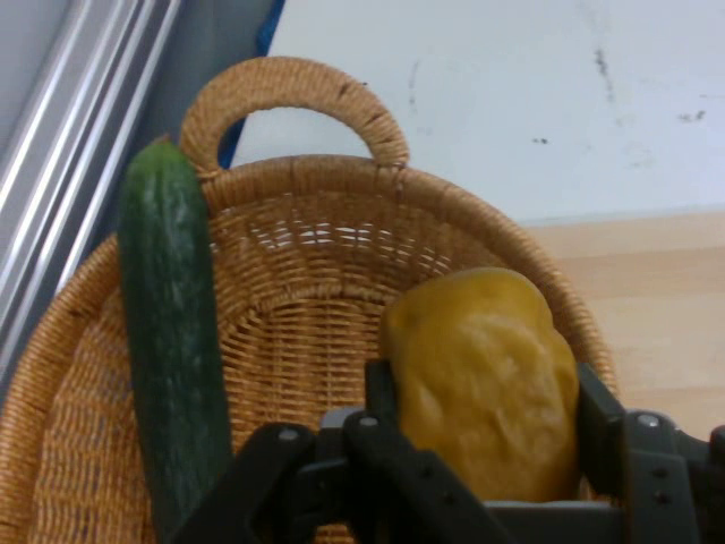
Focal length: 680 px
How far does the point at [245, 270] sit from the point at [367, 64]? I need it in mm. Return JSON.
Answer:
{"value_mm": 183}
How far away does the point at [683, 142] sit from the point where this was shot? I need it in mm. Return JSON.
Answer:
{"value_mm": 394}
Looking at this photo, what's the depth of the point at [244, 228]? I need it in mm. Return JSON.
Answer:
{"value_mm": 323}
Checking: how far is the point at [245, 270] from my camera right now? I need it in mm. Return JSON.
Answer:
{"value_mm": 336}
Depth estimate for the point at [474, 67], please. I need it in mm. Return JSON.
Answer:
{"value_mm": 432}
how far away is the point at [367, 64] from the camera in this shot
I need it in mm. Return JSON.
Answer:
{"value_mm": 445}
